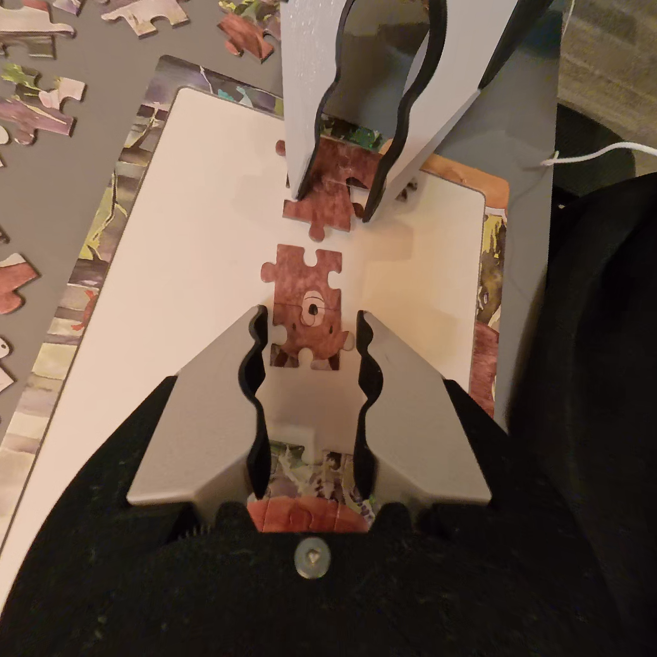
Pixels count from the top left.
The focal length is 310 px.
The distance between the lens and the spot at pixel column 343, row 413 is 15.0 cm.
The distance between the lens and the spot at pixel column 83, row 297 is 13.5 cm.
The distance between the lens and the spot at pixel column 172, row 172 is 15.9 cm.
